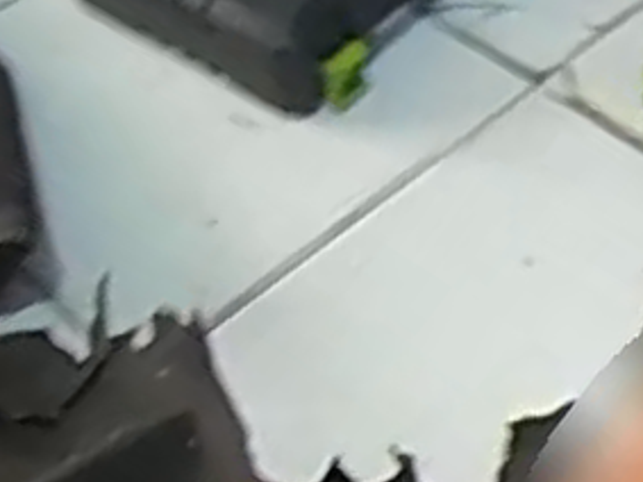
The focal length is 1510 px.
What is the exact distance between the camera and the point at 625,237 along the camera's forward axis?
1036 mm

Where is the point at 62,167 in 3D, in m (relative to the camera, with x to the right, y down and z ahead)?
(-0.183, -0.052, 1.055)

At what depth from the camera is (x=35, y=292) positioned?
100.8 cm

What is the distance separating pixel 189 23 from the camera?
1.139m

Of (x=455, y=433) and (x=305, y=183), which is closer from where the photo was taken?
(x=455, y=433)

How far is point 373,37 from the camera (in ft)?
3.771

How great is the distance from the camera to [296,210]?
3.539 ft

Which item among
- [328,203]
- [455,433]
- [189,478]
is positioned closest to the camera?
[189,478]

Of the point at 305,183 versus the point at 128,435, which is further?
the point at 305,183

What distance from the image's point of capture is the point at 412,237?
1066mm

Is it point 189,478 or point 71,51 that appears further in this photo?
point 71,51

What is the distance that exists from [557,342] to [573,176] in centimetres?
13.9

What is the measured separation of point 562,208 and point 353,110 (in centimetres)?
18.4

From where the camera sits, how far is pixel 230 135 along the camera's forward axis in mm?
1113

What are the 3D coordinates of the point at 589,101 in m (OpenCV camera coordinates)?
(0.199, -0.104, 1.129)

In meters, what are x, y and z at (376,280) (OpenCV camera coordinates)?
(0.037, 0.027, 1.042)

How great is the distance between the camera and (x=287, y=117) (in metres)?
1.139

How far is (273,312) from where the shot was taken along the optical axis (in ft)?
3.352

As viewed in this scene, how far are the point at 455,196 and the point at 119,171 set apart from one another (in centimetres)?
24.2

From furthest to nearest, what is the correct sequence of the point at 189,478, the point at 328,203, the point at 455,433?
the point at 328,203
the point at 455,433
the point at 189,478

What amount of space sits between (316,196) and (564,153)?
0.182 m

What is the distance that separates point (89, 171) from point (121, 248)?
0.220 ft

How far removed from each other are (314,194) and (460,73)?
166 millimetres
